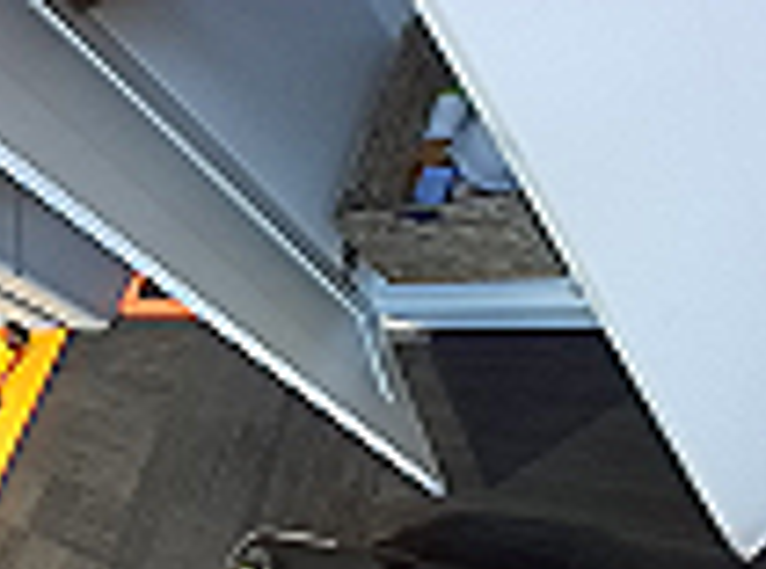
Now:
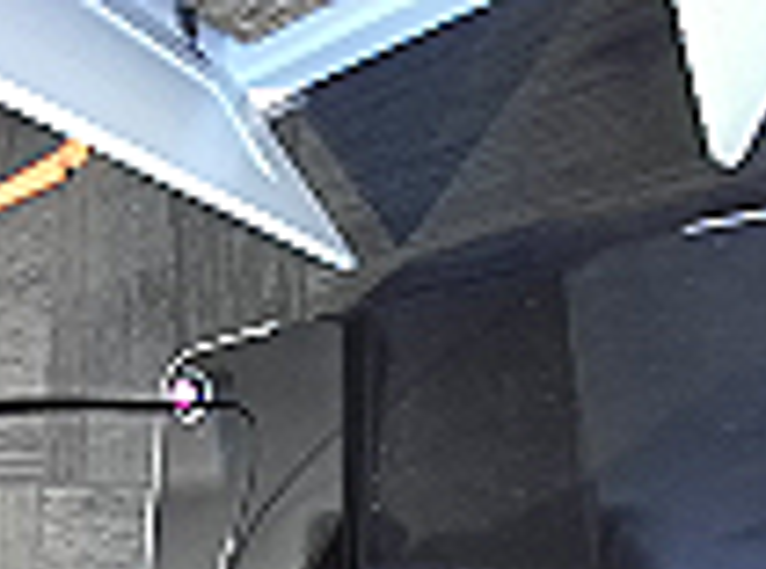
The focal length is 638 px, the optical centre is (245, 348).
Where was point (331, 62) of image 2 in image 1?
[462, 322]
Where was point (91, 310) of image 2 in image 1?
[195, 434]
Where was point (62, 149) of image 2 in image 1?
hidden
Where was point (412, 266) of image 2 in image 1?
[468, 515]
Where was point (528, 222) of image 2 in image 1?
[574, 521]
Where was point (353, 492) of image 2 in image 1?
out of view
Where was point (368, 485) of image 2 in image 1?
out of view
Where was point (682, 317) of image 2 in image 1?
out of view
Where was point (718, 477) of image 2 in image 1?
out of view
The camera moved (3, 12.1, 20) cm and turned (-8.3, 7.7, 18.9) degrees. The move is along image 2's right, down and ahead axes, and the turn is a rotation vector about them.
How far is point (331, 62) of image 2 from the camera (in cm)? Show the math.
Match in image 1: (462, 322)
Lens distortion: small
Without the rotation = (462, 322) rotated by (8.3, -7.7, -18.9) degrees = (341, 177)
Disparity in y = 177 - 62 = 115 px
Pixels from centre = 177 - 348 = -171 px
Depth = (focal length * move down - pixels from centre * move ahead) / disparity = (638 * 12.1 - (-171) * 20) / 115 = (7719.8 - (-3420)) / 115 = 11139.8 / 115 = 96.9 cm
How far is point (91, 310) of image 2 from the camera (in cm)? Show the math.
Match in image 1: (195, 434)
Lens distortion: small
Without the rotation = (195, 434) rotated by (8.3, -7.7, -18.9) degrees = (126, 369)
Disparity in y = 369 - 310 = 59 px
Pixels from centre = 369 - 348 = 21 px
Depth = (focal length * move down - pixels from centre * move ahead) / disparity = (638 * 12.1 - 21 * 20) / 59 = (7719.8 - 420) / 59 = 7299.8 / 59 = 123.7 cm
